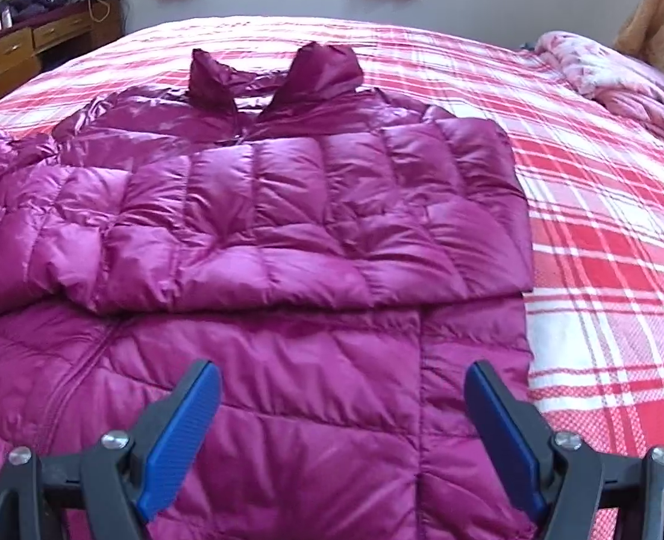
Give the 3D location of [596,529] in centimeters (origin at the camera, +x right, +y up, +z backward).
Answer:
(11.3, -11.2, -9.8)

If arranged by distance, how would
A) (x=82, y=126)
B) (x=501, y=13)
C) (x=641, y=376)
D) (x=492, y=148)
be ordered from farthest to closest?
(x=501, y=13), (x=82, y=126), (x=492, y=148), (x=641, y=376)

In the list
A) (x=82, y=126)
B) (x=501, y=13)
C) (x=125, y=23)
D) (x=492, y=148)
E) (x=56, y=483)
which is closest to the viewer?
(x=56, y=483)

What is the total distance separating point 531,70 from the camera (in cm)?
74.2

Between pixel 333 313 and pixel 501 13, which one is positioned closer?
pixel 333 313

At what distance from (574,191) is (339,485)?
33.1 centimetres

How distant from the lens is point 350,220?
0.667 ft

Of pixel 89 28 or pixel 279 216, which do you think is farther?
pixel 89 28

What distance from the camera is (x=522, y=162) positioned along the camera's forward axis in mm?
328

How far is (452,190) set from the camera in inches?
8.59

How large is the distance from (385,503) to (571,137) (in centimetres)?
51.2

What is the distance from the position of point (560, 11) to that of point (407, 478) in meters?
2.273

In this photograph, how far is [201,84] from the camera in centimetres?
31.7

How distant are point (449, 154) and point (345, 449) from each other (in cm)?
19.9

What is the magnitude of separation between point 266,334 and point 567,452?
4.80 inches

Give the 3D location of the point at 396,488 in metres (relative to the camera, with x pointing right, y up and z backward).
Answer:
(0.022, -0.076, -0.111)

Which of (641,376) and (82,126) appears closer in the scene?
(641,376)

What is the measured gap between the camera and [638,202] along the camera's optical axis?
30.1cm

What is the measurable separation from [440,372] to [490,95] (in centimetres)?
50.8

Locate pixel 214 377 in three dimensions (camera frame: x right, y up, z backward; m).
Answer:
(-0.037, -0.034, -0.108)

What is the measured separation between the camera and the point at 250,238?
19.5 centimetres

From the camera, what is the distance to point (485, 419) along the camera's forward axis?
0.292 feet

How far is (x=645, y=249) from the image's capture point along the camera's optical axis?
24.1cm
